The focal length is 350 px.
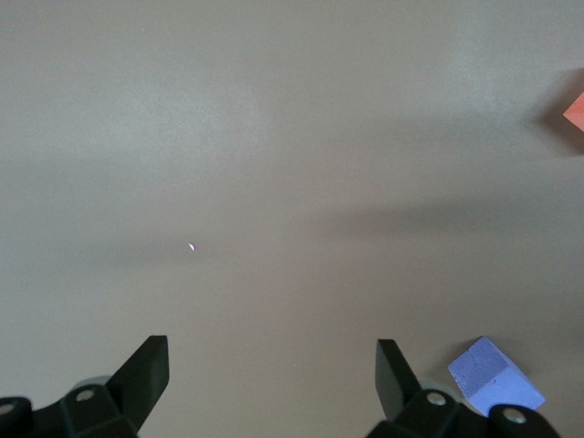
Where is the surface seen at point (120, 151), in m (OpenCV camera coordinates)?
(-0.191, -0.079, 0.385)

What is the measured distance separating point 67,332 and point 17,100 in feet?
0.926

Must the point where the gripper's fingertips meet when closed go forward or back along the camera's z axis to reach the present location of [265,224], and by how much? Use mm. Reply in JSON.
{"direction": "forward", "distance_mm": 236}

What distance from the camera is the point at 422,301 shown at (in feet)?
1.363

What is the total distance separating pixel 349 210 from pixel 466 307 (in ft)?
0.603

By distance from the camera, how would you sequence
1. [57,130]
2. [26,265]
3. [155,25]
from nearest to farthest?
[155,25]
[57,130]
[26,265]

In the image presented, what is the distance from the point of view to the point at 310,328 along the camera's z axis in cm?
43.2

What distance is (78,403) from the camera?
0.326 ft

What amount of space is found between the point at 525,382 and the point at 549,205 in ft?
0.626

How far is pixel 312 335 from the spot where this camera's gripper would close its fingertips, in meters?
0.282

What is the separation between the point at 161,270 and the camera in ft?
1.382

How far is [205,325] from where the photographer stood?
1.436 ft

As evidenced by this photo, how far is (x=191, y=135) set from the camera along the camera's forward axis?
0.378m

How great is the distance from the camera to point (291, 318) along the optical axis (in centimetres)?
43.0

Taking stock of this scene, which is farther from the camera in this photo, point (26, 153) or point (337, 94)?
point (26, 153)

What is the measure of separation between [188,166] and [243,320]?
195 mm

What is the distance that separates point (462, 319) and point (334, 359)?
0.161 meters

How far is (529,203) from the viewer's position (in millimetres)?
379

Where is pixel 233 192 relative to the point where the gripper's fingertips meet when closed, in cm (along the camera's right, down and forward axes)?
(-5.8, -9.6, 22.7)

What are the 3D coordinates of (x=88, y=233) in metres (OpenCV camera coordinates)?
(-0.242, 0.012, 0.413)

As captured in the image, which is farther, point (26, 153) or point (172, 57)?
point (26, 153)

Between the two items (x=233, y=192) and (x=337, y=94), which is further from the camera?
(x=233, y=192)

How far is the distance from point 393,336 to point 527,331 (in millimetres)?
159

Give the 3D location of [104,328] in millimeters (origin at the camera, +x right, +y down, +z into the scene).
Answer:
(-242, 135, 447)

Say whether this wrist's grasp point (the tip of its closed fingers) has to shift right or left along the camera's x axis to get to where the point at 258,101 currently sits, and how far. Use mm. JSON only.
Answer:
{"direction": "left", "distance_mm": 27}

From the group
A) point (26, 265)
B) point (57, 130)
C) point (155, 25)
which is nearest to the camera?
point (155, 25)

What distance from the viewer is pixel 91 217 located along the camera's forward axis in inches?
16.04
